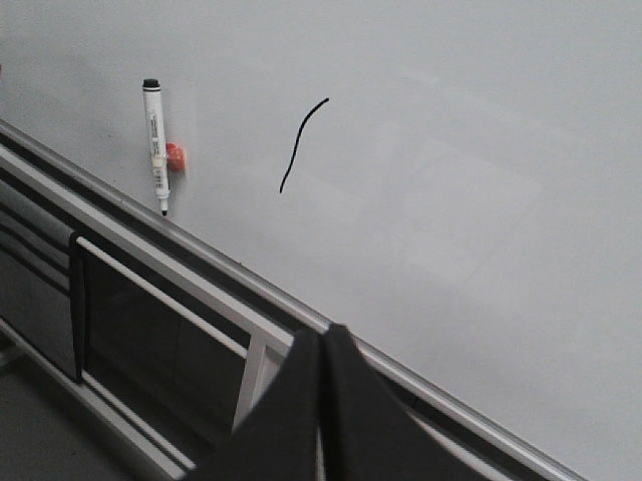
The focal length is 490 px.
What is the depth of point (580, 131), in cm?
29.0
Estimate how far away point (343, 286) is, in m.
0.43
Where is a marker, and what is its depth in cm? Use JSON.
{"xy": [152, 100], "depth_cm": 44.2}
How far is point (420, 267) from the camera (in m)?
0.38
